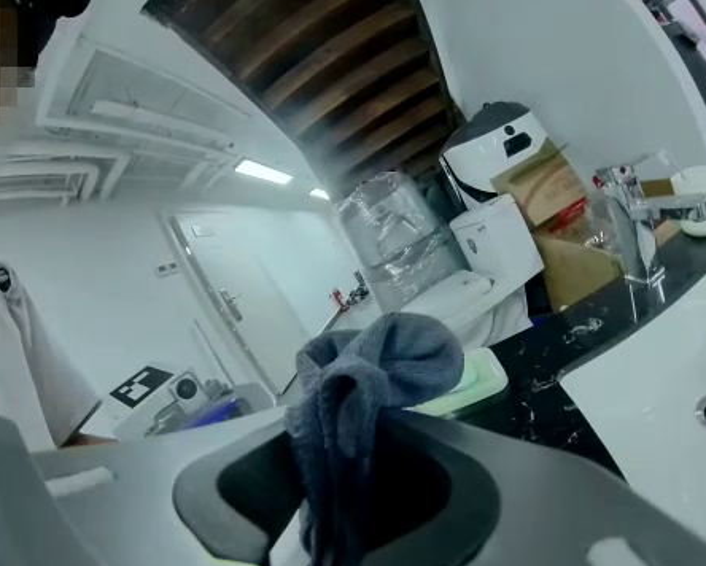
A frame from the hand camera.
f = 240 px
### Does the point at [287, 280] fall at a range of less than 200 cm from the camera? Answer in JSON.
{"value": false}

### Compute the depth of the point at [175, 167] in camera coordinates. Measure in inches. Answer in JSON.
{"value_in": 74.9}

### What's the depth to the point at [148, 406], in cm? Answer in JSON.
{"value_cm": 14.7}

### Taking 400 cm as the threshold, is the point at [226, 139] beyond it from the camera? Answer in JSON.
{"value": false}

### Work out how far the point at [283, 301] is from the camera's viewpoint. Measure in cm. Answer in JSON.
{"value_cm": 283.0}

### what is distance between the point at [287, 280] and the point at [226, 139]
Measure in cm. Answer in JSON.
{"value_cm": 182.7}

